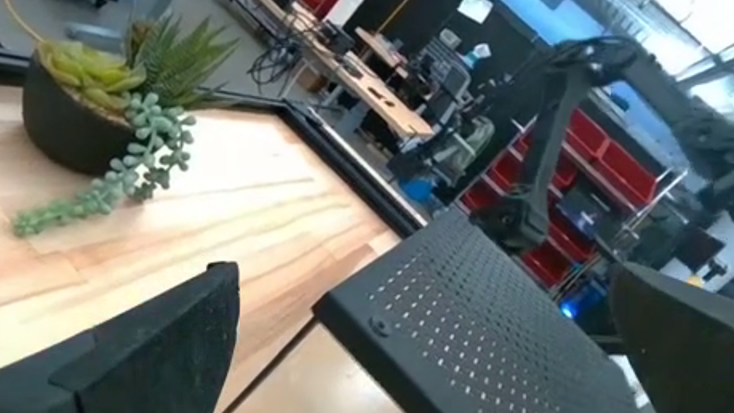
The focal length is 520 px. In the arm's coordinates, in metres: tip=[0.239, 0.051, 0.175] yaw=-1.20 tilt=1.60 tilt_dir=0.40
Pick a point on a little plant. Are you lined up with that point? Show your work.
Little plant: pixel (90, 72)
Where the gripper would land if lowered vertically: below the picture
Offset right in the picture ≈ -0.170 m
Offset up in the picture ≈ 0.245 m
Picture right, in the arm's axes = (cos(yaw), sin(yaw)) = (cos(-1.20), sin(-1.20)) = (0.362, -0.932)
Picture up, in the arm's axes = (-sin(yaw), cos(yaw)) = (0.932, 0.362)
Move = offset right × picture right + offset up × picture up = -0.170 × (0.362, -0.932) + 0.245 × (0.932, 0.362) = (0.167, 0.247) m
New position = tip + move = (0.239, 0.051) + (0.167, 0.247) = (0.406, 0.298) m
Distance to move = √(0.167² + 0.247²) = 0.298 m
Lined up (within 0.02 m)? 0.298 ≥ 0.02, so no
